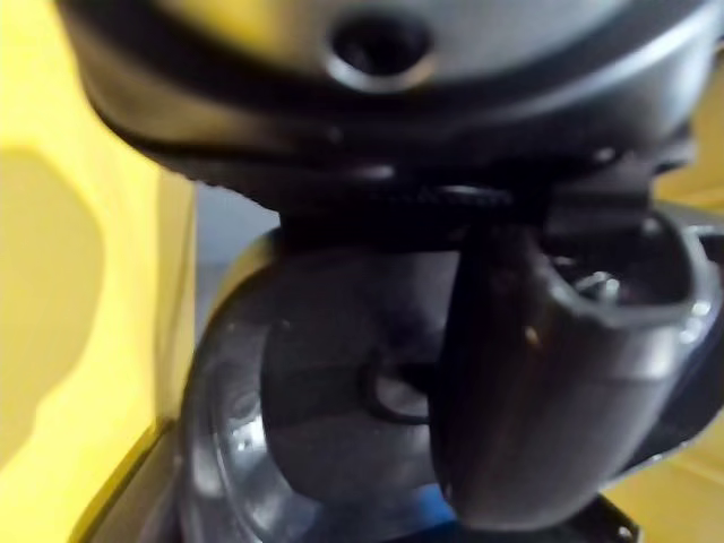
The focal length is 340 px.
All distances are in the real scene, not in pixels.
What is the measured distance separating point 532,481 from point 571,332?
0.037 meters

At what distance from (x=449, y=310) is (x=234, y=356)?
0.170 ft

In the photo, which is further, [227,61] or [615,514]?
[615,514]

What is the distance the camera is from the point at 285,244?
2.89 inches

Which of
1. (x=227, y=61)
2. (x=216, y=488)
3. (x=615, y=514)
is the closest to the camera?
(x=227, y=61)

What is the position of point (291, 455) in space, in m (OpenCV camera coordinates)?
(-0.025, 0.048, 0.099)

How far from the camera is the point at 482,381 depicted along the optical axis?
0.201ft

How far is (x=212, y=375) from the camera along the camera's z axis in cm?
8.0

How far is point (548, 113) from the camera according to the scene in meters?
0.047

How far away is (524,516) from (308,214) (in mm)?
79

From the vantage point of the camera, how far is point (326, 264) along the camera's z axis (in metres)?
0.074

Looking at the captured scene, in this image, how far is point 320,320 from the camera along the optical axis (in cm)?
8.1

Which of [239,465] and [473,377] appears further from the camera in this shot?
[239,465]

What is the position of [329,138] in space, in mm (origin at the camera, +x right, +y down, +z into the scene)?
(-7, -22, 48)

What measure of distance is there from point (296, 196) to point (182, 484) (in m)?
0.074

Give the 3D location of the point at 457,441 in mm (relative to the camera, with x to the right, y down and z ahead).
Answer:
(17, 32, 73)

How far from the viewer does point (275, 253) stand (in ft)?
0.241

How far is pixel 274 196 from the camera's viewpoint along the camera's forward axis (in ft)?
0.199

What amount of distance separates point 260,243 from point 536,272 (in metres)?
0.058

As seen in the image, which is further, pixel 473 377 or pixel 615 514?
pixel 615 514

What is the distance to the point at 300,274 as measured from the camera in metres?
0.074

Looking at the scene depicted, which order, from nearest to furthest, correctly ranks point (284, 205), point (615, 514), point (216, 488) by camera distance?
point (284, 205)
point (216, 488)
point (615, 514)

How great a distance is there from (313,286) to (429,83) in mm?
47
